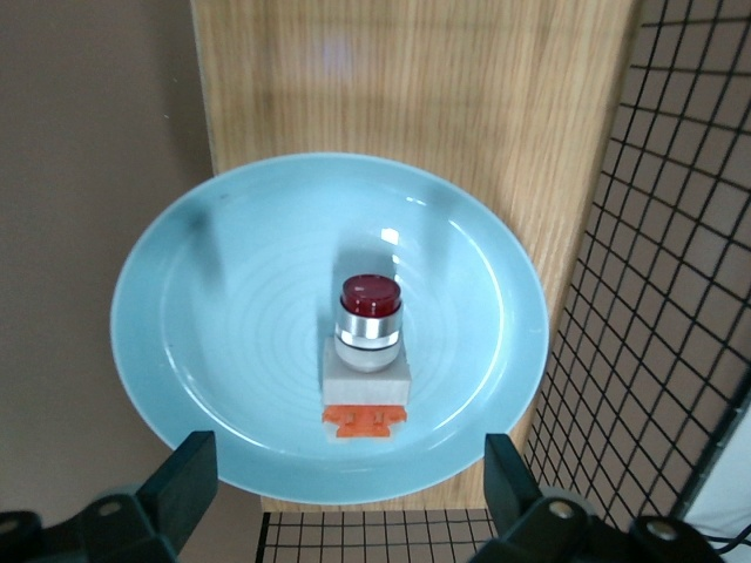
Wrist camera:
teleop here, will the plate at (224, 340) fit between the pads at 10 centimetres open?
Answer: No
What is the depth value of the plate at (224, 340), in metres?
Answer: Estimated at 0.208 metres.
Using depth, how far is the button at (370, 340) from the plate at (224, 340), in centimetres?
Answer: That's roughly 7.4 centimetres.
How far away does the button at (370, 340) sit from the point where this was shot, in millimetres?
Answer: I'd say 178 millimetres.
